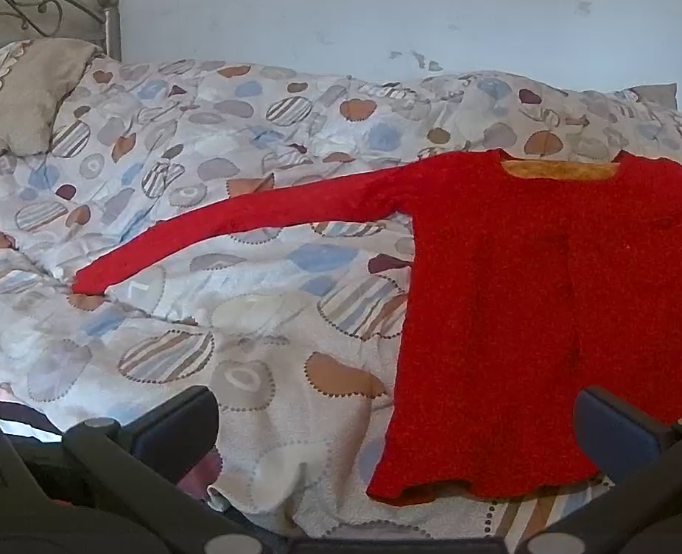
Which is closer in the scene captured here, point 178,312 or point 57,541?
point 57,541

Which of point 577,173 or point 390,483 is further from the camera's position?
point 577,173

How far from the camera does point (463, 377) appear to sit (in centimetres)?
34.1

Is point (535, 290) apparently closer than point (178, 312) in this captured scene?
Yes

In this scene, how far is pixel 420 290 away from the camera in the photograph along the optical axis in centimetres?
44.7

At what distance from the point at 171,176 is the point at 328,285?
0.367m

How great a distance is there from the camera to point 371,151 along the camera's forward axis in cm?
82.6

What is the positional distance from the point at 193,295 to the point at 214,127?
1.319ft

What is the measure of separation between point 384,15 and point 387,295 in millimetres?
1463

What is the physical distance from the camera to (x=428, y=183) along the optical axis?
66.6 cm

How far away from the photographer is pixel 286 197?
665 mm

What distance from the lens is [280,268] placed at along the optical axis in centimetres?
52.2

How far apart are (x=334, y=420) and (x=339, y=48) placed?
1.625m

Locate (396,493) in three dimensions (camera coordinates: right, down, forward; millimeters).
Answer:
(29, 119, 286)

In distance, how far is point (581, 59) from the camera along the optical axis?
1526mm

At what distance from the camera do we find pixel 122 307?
50.9 centimetres

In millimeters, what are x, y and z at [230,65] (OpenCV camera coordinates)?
(-229, -421, 1034)

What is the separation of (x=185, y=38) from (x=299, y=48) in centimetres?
45.5

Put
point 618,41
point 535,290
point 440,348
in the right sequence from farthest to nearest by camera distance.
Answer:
point 618,41 → point 535,290 → point 440,348

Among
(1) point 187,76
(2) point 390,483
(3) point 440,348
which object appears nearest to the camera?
(2) point 390,483

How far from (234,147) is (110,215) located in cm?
20.8

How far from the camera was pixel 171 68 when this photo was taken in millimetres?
1041

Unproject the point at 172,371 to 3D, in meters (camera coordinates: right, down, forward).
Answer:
(-0.127, 0.071, 0.396)
